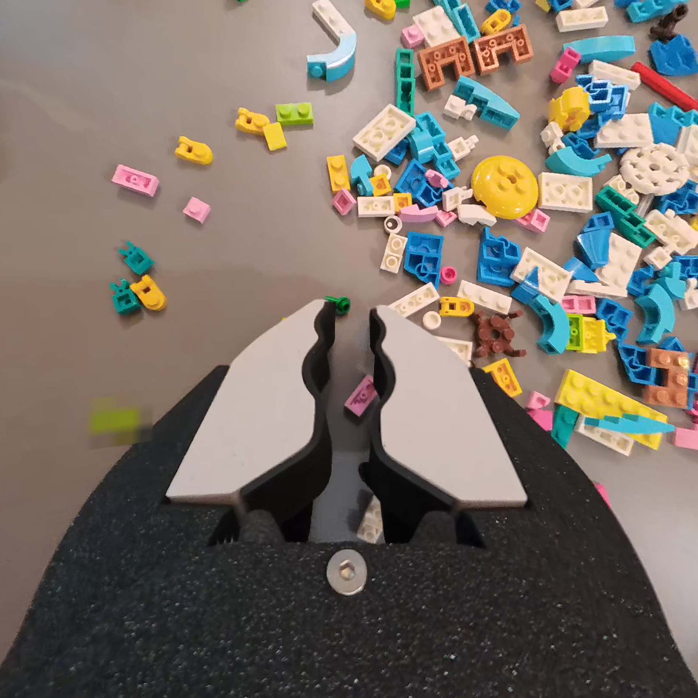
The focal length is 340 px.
- range to pixel column 530, row 184: 0.15 metres
- pixel column 9, row 590 depth (from camera): 0.13 metres
- depth of pixel column 337, row 508: 0.14 metres
- pixel column 566, row 351 depth (from camera): 0.15 metres
- pixel column 220, row 175 to pixel column 347, row 333 straight line: 0.09 metres
